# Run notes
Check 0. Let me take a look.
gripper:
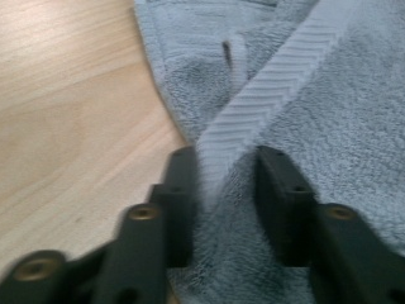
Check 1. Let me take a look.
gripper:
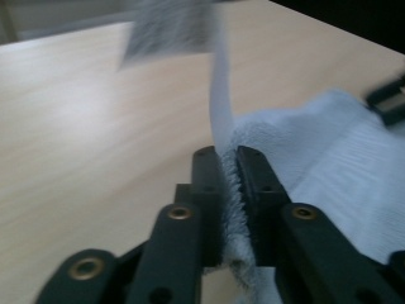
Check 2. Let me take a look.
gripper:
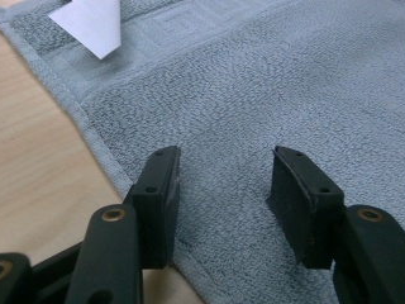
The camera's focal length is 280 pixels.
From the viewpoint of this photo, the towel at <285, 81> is 160 mm away.
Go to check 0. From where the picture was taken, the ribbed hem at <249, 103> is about 104 mm away.
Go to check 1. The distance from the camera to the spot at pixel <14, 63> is 305 mm.
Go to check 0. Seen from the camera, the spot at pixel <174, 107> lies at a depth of 118 mm.
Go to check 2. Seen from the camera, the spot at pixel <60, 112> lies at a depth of 132 mm.
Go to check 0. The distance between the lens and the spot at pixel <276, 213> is 77 mm.
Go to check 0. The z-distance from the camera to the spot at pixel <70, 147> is 113 mm.
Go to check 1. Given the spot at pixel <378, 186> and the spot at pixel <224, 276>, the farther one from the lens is the spot at pixel <378, 186>.
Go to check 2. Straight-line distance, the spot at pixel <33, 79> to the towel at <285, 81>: 138 mm.
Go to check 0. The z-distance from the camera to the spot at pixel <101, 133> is 120 mm.
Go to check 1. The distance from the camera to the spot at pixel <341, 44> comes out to 466 mm.
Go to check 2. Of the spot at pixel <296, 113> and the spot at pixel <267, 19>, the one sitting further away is the spot at pixel <267, 19>.
